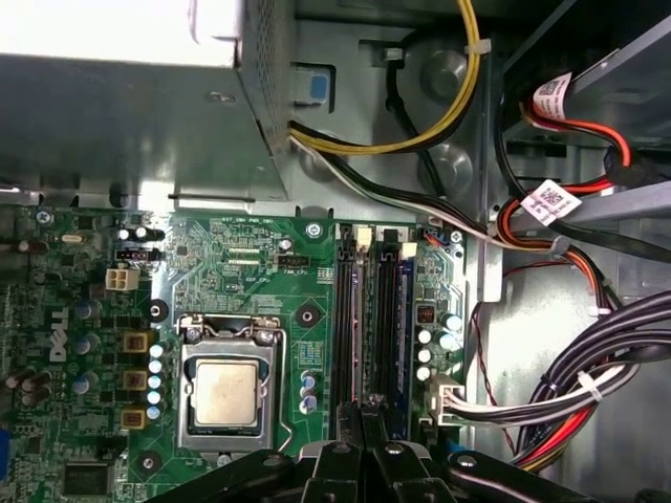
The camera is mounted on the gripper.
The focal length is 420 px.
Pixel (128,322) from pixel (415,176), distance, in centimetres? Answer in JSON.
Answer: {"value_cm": 16.5}
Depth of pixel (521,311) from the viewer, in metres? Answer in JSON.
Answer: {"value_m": 0.232}
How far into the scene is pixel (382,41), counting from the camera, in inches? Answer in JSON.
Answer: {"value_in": 8.9}
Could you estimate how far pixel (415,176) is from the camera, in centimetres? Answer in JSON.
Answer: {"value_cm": 22.4}
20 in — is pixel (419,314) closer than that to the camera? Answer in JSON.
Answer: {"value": true}
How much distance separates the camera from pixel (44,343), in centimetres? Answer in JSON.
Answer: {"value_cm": 20.2}
